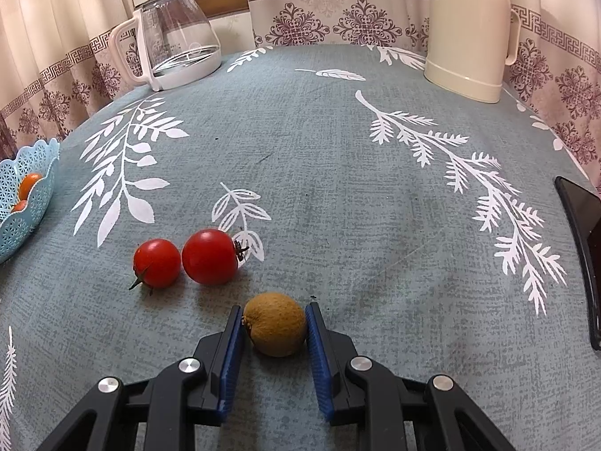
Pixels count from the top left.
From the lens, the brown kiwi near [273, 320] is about 10.5 centimetres away.
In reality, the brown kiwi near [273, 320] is 2.4 centimetres wide.
